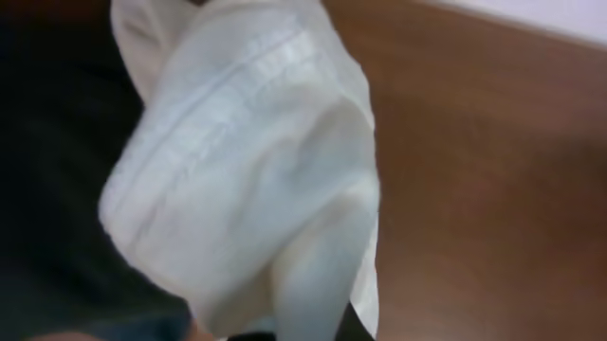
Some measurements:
So how far away from us is the spot at pixel column 403, row 16 in this picture? [meters]
Answer: 0.396
what is distance of the spot at pixel column 400, row 272 to the camera
[meters]
Answer: 0.331
Compare the depth of the spot at pixel column 332, row 325 and the spot at pixel column 564, row 263. Which is farther?
Answer: spot at pixel column 564, row 263
I'm checking: the spot at pixel column 481, row 190 further than 0.2 m from the camera?
Answer: Yes
how far away is the spot at pixel column 332, row 325 from the spot at pixel column 564, row 263
[meters]
Answer: 0.422
How far is the spot at pixel column 571, row 169 from me, looking through this camera? [meters]
Answer: 0.376
